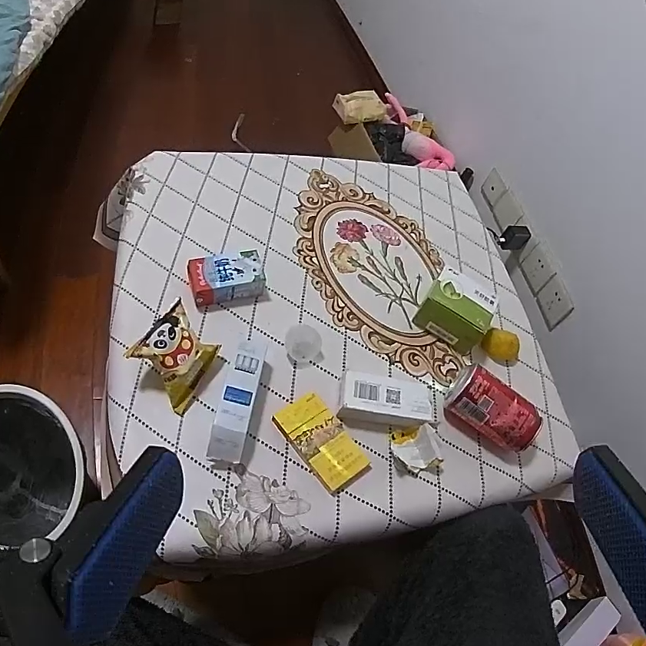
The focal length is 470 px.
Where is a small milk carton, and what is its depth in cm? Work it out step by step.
Location: (224, 276)
Edges: (223, 254), (230, 305)
Size in the image = √((230 − 223)² + (305 − 254)²) = 51 px
Real size ≈ 6.0 cm
Depth = focal length × real size / size in the image = 470 × 6.0 / 51 = 55.3 cm
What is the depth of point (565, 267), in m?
0.97
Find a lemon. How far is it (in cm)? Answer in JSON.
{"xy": [499, 343], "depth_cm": 60.8}
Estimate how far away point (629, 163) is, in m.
0.78
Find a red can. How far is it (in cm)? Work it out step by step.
Location: (491, 410)
Edges: (478, 433), (510, 387)
Size in the image = √((510 − 478)² + (433 − 387)²) = 56 px
Real size ≈ 6.3 cm
Depth = focal length × real size / size in the image = 470 × 6.3 / 56 = 52.9 cm
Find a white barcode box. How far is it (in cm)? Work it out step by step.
Location: (388, 399)
Edges: (341, 394), (433, 409)
Size in the image = √((433 − 341)² + (409 − 394)²) = 93 px
Real size ≈ 10.2 cm
Depth = focal length × real size / size in the image = 470 × 10.2 / 93 = 51.5 cm
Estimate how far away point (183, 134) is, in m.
1.29
